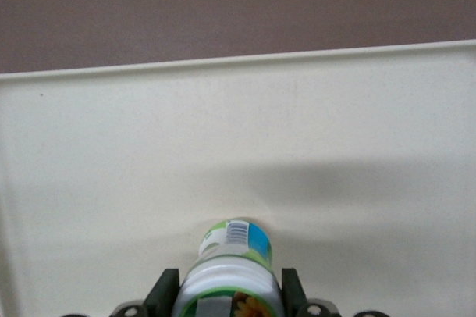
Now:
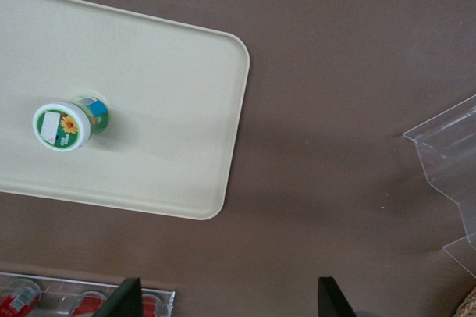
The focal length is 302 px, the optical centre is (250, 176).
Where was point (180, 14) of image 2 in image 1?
[370, 35]
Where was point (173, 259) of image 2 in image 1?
out of view
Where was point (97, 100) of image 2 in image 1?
[250, 223]
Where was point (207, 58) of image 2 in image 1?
[429, 98]
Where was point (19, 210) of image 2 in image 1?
out of view
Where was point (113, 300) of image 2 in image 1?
on the gripper
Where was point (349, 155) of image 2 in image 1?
out of view
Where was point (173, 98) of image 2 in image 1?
[377, 184]
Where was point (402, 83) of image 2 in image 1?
out of view
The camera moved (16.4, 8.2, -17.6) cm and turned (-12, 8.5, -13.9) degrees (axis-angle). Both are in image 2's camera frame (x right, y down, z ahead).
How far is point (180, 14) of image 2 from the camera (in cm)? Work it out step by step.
In image 1: (370, 35)
Lens distortion: small
With the camera's turn undone = (370, 35) rotated by (12, -8.5, 13.9) degrees = (371, -8)
Disparity in x = 371 - 180 = 191 px
Pixels from centre = 371 - 250 = 121 px
Depth = (focal length * move right - pixels from centre * move ahead) / disparity = (302 * 16.4 - 121 * (-17.6)) / 191 = (4952.8 - (-2129.6)) / 191 = 7082.4 / 191 = 37.1 cm
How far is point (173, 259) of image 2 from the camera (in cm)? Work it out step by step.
In image 1: out of view, so can't triangulate
Depth by eye ~ 50.1 cm
